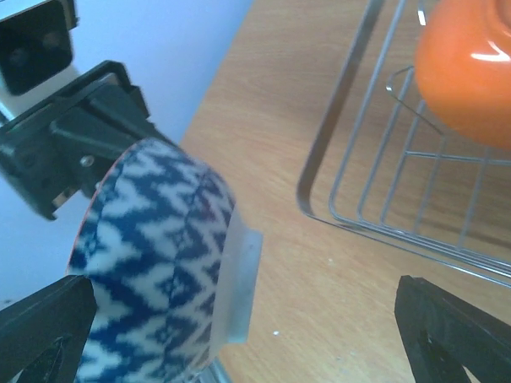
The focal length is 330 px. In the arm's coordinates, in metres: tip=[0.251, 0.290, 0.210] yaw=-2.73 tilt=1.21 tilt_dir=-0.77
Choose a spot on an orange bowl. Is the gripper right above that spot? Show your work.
Orange bowl: pixel (466, 49)
Spot straight below the gripper: (472, 353)
Error right in the image ≈ 0.075 m
Error up in the image ≈ 0.121 m
Image right, in the arm's axes = (cos(yaw), sin(yaw)) = (cos(-2.73), sin(-2.73)) = (-0.916, -0.400)
Image up, in the arm's axes = (-sin(yaw), cos(yaw)) = (0.400, -0.916)
Move = error right * image right + error up * image up = 0.075 * (-0.916, -0.400) + 0.121 * (0.400, -0.916) = (-0.020, -0.141) m
New position = tip + move = (0.251, 0.290) + (-0.020, -0.141) = (0.231, 0.149) m
Distance to move = sqrt((-0.020)^2 + (-0.141)^2) = 0.142 m
Lined up (within 0.02 m)? 0.142 >= 0.02, so no
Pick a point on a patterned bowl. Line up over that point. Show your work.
Patterned bowl: pixel (165, 250)
Spot straight below the gripper: (472, 353)
Error right in the image ≈ -0.021 m
Error up in the image ≈ 0.016 m
Image right, in the arm's axes = (cos(yaw), sin(yaw)) = (cos(-2.73), sin(-2.73)) = (-0.916, -0.400)
Image up, in the arm's axes = (-sin(yaw), cos(yaw)) = (0.400, -0.916)
Move = error right * image right + error up * image up = -0.021 * (-0.916, -0.400) + 0.016 * (0.400, -0.916) = (0.026, -0.006) m
New position = tip + move = (0.251, 0.290) + (0.026, -0.006) = (0.277, 0.284) m
Distance to move = sqrt(0.026^2 + (-0.006)^2) = 0.027 m
Lined up to begin with (within 0.02 m)? 0.027 >= 0.02, so no
